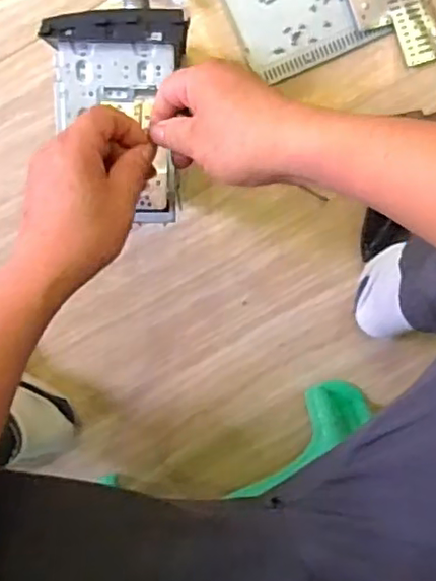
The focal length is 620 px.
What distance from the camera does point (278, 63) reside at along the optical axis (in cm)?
69.9

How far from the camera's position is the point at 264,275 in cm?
74.6

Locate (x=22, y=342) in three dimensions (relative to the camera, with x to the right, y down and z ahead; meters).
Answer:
(-0.110, 0.027, 0.358)

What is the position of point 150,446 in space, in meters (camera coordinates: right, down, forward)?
(-0.081, 0.185, 0.777)

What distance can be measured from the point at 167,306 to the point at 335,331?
20.3 centimetres

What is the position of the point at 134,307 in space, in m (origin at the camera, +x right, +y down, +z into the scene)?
(-0.099, 0.017, 0.750)

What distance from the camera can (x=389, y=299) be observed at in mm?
643

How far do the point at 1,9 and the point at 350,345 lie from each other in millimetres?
568

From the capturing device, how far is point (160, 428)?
77.4 cm

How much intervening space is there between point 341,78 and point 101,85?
0.320 meters

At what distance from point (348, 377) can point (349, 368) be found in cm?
1.2

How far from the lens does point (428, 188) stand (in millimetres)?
296

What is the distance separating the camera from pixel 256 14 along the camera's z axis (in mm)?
691

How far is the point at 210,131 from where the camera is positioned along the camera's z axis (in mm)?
359

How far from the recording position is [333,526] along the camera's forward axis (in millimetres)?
408

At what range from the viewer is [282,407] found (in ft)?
2.531
